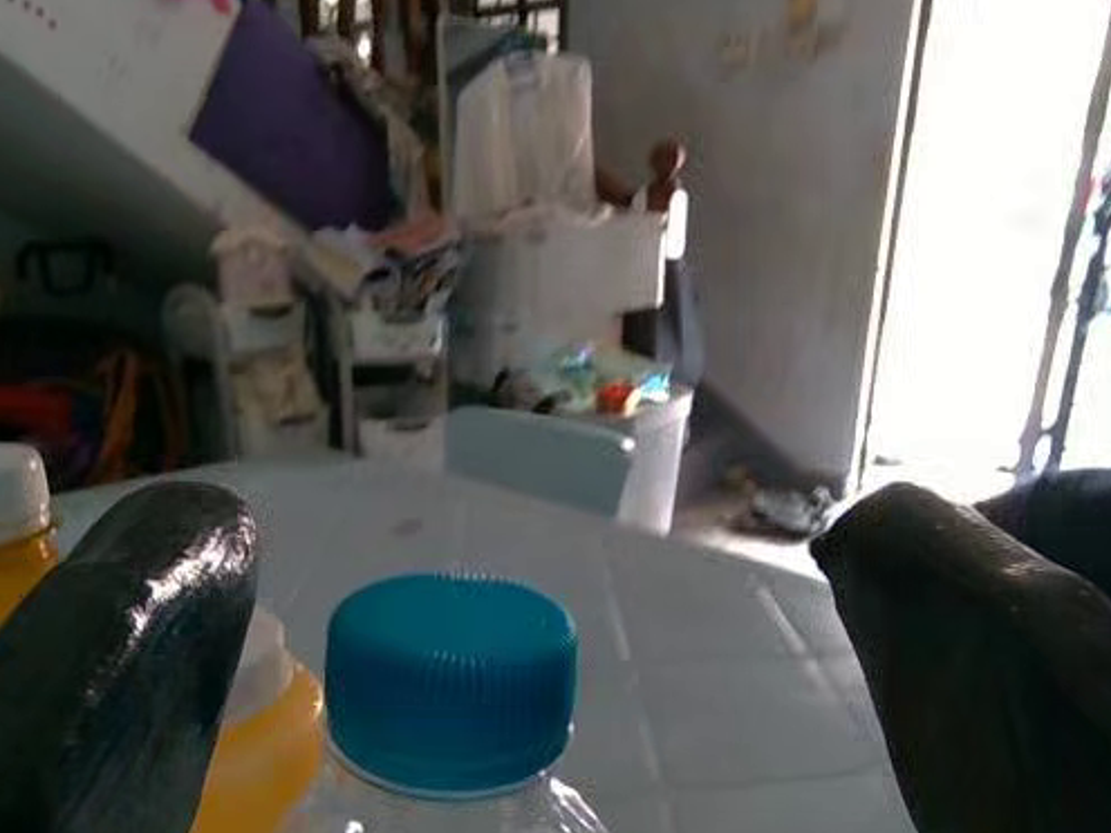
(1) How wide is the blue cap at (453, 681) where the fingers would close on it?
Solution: About 3.0 cm.
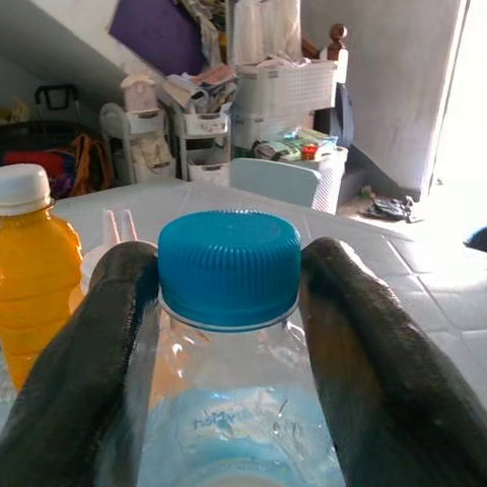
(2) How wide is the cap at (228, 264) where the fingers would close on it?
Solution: About 3.1 cm.
